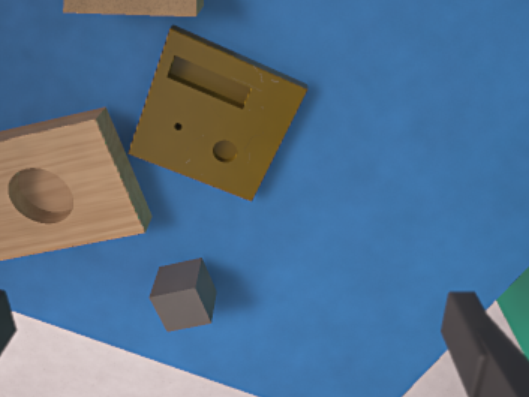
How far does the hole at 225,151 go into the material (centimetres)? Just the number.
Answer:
0.5
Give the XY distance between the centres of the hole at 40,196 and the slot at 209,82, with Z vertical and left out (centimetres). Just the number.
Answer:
11.8
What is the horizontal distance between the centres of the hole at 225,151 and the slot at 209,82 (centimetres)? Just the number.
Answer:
4.0
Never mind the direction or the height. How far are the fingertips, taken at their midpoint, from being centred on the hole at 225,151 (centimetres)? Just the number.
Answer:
4.9
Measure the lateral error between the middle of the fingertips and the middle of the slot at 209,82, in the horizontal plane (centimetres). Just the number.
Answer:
2.6
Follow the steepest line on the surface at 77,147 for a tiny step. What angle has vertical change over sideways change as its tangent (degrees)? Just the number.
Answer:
0
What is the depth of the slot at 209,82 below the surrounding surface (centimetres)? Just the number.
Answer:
0.8
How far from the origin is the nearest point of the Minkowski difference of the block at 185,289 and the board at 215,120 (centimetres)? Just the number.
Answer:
5.8
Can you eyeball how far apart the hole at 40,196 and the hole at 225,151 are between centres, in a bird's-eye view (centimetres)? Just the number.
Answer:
10.8
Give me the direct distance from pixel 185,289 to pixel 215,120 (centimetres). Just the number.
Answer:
10.5
